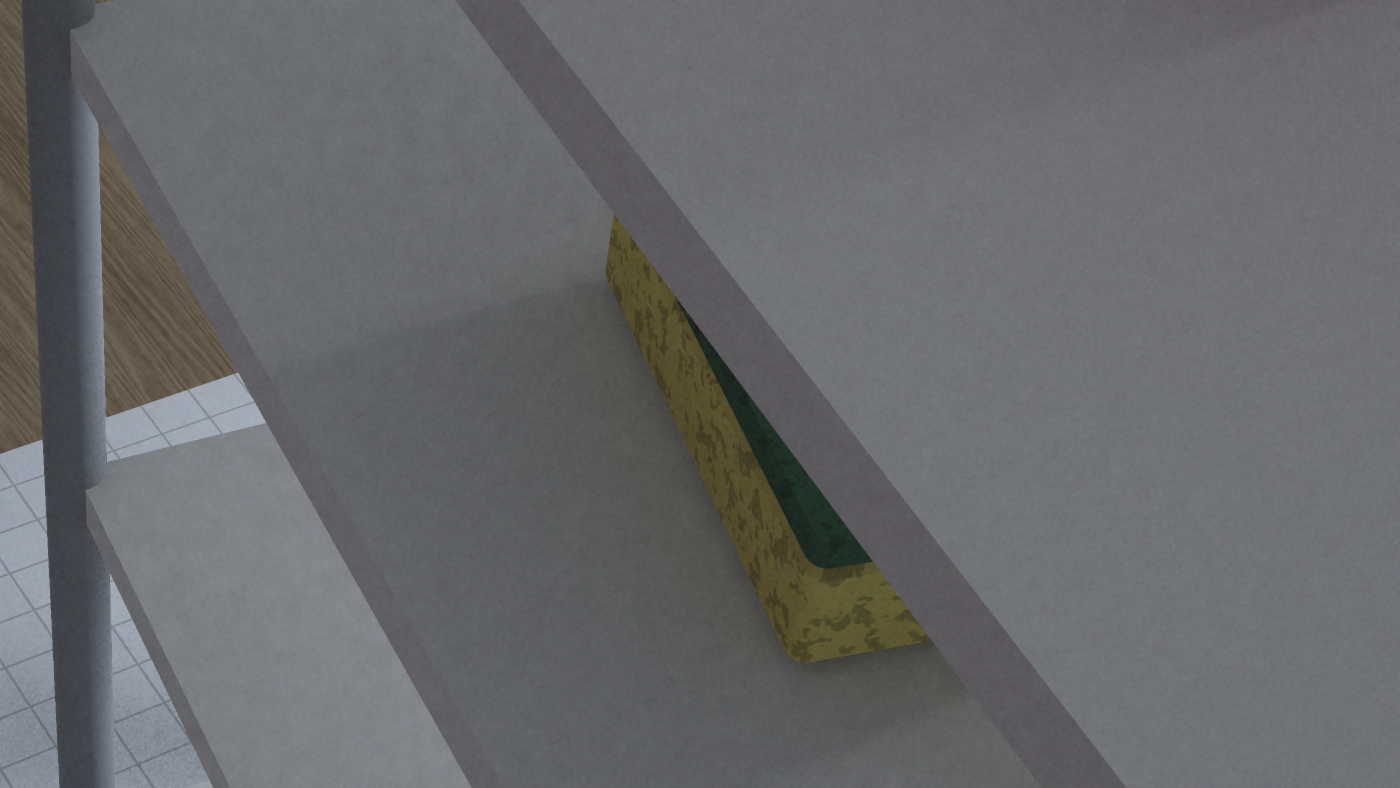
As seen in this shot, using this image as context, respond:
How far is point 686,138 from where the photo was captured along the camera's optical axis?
324 millimetres

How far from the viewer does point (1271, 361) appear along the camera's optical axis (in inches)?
12.08

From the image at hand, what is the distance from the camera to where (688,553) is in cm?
46.2

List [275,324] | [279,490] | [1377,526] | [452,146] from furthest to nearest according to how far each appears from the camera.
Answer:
[279,490] > [452,146] > [275,324] > [1377,526]

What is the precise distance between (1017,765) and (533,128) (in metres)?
0.18

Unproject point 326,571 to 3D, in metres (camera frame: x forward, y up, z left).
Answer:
(0.632, -0.043, 0.089)

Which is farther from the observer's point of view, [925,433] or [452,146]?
[452,146]

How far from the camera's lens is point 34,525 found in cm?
101.5

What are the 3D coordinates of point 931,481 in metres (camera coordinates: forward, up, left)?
(0.284, -0.009, -0.025)

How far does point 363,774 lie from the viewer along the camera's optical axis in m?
0.59

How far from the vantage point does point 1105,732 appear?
26.1 centimetres

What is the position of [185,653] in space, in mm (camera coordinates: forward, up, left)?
(607, -60, 118)

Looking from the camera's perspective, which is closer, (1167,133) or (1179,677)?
(1179,677)

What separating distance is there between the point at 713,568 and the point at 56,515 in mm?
247

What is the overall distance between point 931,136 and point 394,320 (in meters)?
0.19

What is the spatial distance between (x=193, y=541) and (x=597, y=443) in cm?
18.7

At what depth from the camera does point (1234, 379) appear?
0.30 metres

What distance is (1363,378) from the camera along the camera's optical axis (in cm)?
30.7

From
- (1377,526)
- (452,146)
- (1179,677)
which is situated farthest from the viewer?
(452,146)

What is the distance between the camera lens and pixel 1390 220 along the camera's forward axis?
33.1 cm

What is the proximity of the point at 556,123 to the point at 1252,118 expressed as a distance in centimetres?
9.0

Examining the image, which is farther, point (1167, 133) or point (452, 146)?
point (452, 146)

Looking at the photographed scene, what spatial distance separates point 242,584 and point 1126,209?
347 millimetres
